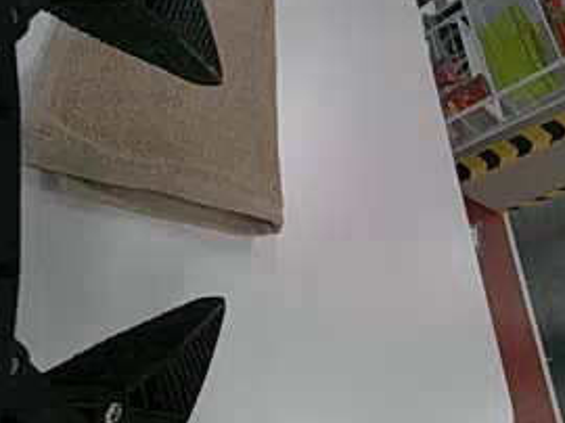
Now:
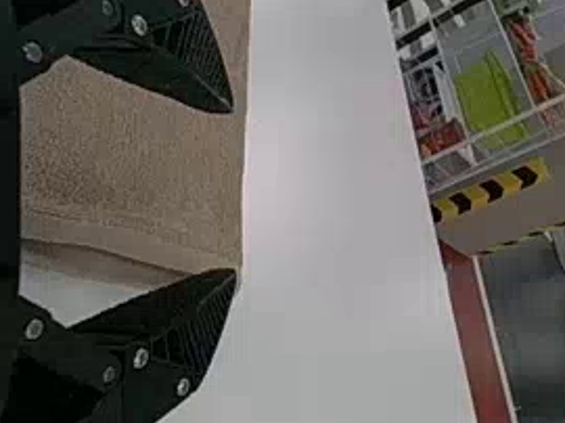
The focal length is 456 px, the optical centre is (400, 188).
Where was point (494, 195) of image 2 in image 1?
[523, 150]
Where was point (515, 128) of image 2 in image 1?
[543, 81]
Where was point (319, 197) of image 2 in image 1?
[348, 150]
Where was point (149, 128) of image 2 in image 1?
[196, 90]
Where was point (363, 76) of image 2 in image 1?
[385, 34]
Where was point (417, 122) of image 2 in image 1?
[442, 80]
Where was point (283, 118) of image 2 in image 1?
[312, 77]
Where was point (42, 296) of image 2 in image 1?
[125, 230]
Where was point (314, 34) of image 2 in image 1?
out of view
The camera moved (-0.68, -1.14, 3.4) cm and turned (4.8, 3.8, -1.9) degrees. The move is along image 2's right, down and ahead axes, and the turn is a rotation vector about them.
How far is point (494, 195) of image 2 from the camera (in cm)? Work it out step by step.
In image 1: (523, 150)
Lens distortion: small
Without the rotation = (523, 150) rotated by (-4.8, -3.8, 1.9) degrees = (491, 192)
Parallax in x = 491 - 494 = -3 px, too small to triangulate
Estimated depth ≈ 247.2 cm
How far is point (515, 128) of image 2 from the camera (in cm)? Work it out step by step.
In image 1: (543, 81)
Lens distortion: small
Without the rotation = (543, 81) rotated by (-4.8, -3.8, 1.9) degrees = (511, 126)
Parallax in x = 511 - 515 = -4 px, too small to triangulate
Estimated depth ≈ 180.4 cm
